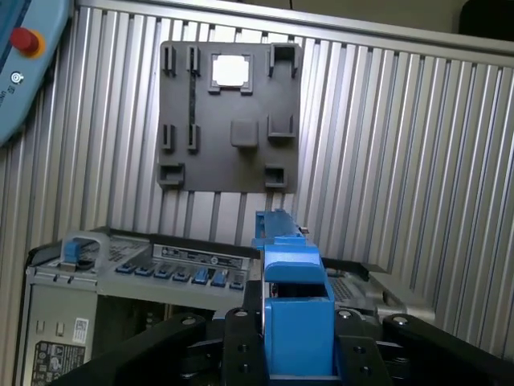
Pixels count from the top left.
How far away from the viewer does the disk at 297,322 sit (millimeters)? 103 millimeters
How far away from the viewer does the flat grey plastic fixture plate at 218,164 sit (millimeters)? 476 millimeters
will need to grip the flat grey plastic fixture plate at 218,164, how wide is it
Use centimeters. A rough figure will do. 21 centimeters
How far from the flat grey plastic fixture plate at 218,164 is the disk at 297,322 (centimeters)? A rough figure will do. 39 centimeters
